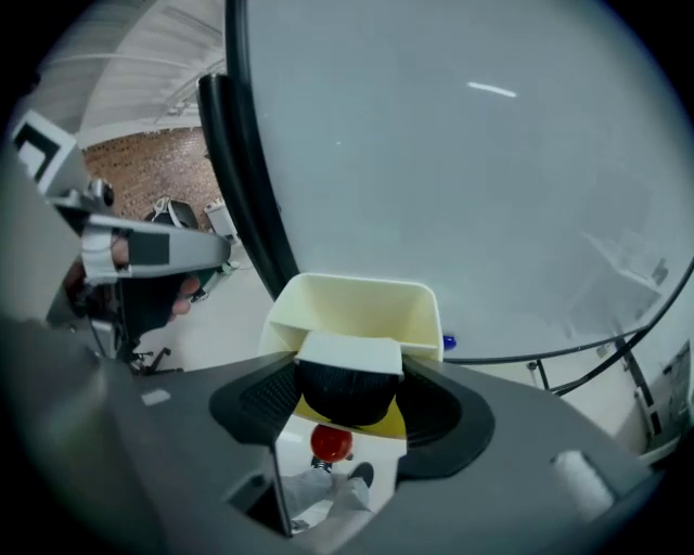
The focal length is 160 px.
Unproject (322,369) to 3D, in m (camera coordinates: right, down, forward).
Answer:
(-0.014, 0.051, 0.081)

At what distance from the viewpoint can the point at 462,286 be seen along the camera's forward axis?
0.118m

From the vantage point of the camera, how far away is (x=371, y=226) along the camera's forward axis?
4.23 inches

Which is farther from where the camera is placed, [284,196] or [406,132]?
[284,196]

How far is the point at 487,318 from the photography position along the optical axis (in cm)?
13.2

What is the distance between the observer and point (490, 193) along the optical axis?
7.4 cm

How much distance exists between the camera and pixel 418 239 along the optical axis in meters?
0.105

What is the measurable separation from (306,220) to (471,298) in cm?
15.1

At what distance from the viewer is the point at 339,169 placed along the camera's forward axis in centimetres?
8.9

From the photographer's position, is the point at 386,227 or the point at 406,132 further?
the point at 386,227

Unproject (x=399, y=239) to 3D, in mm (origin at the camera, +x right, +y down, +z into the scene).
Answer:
(35, -24, 108)

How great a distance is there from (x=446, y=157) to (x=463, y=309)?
12.6 centimetres

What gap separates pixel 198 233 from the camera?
0.094 meters

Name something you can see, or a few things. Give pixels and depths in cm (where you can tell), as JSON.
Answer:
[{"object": "box", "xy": [358, 299]}, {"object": "eraser", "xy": [349, 378], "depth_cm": 7.9}]

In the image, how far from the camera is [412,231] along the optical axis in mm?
103

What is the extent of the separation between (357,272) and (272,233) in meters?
0.076

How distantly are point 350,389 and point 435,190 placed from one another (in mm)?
124

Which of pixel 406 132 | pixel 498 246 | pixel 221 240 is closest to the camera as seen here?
pixel 406 132
